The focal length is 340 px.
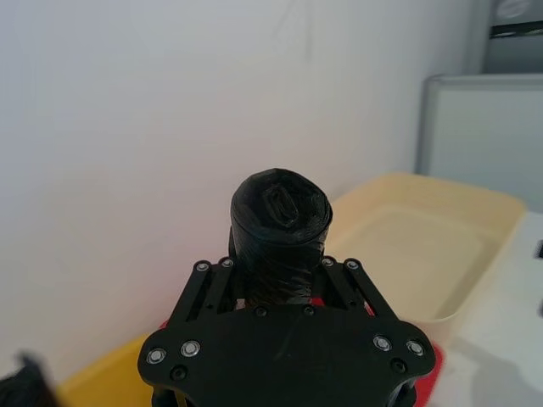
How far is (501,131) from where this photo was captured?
2.540 feet

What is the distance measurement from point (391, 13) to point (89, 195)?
528 millimetres

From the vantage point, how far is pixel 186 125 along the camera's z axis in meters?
0.376

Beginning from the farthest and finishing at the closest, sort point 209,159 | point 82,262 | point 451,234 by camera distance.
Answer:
point 451,234, point 209,159, point 82,262

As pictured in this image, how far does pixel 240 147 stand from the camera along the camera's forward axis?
439mm

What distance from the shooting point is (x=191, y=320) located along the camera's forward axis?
13.3cm

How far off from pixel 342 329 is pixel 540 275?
2.165ft

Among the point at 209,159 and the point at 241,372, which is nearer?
the point at 241,372

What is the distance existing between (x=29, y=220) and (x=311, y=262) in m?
0.287

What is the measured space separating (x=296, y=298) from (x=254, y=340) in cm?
4.9

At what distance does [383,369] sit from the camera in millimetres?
97

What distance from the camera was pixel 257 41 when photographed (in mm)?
396

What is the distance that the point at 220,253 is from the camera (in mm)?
475

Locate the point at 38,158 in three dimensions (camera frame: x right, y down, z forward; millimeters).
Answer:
(-206, -42, 294)

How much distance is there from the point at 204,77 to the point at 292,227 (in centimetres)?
29.1

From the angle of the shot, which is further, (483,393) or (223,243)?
(223,243)

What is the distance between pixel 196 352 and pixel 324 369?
39 mm

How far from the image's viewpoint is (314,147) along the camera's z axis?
53.4 cm

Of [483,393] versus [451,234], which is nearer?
[483,393]

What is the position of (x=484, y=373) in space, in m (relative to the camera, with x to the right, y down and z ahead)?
(0.252, 0.199, 0.389)

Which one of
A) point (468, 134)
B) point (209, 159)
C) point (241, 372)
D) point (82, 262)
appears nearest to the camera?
point (241, 372)

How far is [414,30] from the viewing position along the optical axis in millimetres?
604

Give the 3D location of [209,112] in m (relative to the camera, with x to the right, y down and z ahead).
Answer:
(-0.072, -0.108, 0.390)
